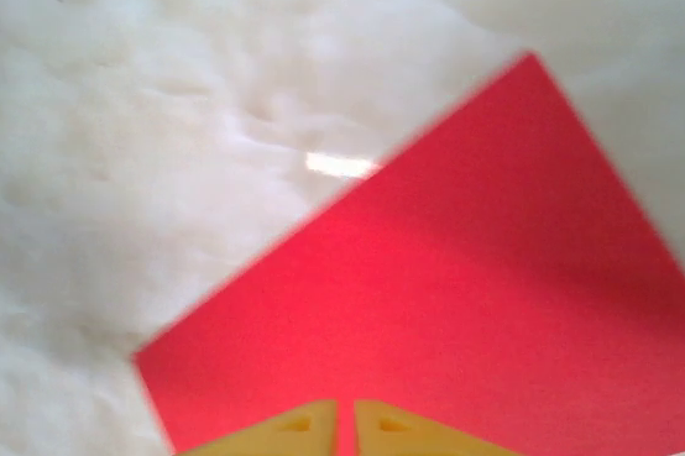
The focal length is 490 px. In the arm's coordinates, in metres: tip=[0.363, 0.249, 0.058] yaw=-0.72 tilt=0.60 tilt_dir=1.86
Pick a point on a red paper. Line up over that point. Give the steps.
Red paper: at (490, 289)
Going straight down, the gripper lands at: (433, 343)
Error right in the picture ≈ 0.015 m
Error up in the picture ≈ 0.017 m
Picture right, in the arm's axes = (cos(yaw), sin(yaw)) = (cos(-0.72), sin(-0.72)) = (0.752, -0.659)
Picture up, in the arm's axes = (-sin(yaw), cos(yaw)) = (0.659, 0.752)
Move = error right × picture right + error up × picture up = 0.015 × (0.752, -0.659) + 0.017 × (0.659, 0.752) = (0.022, 0.003) m
Goal = tip + move = (0.363, 0.249) + (0.022, 0.003) = (0.385, 0.252) m
Length of the move = √(0.022² + 0.003²) = 0.022 m
Lined up already (within 0.02 m)? 0.022 ≥ 0.02, so no
